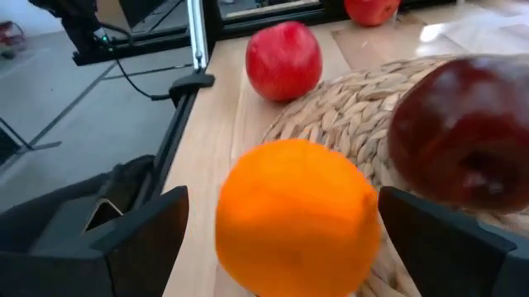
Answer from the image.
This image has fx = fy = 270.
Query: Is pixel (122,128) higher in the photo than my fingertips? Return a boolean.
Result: true
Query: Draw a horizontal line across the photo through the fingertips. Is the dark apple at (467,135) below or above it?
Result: above
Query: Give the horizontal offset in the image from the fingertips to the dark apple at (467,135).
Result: 78 mm to the right
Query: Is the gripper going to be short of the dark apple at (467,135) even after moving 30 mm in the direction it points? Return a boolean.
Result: false
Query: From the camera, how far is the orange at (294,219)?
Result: 93 mm
